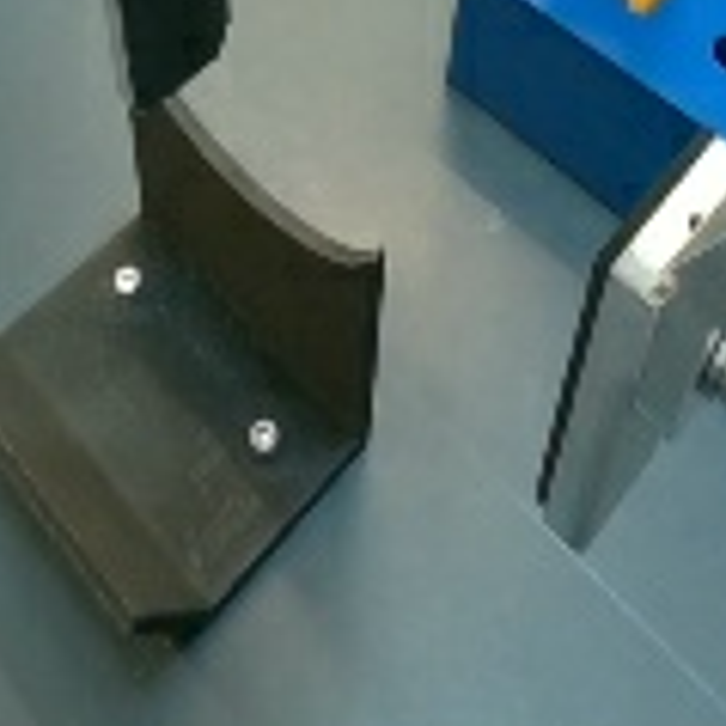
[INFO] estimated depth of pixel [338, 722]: 29.4 centimetres
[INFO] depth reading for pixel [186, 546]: 31.2 centimetres
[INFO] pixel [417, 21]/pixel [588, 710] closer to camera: Pixel [588, 710]
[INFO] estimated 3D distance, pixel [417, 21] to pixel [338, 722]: 26.7 centimetres
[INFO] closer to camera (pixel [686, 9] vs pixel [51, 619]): Pixel [51, 619]
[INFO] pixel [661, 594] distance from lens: 32.3 centimetres
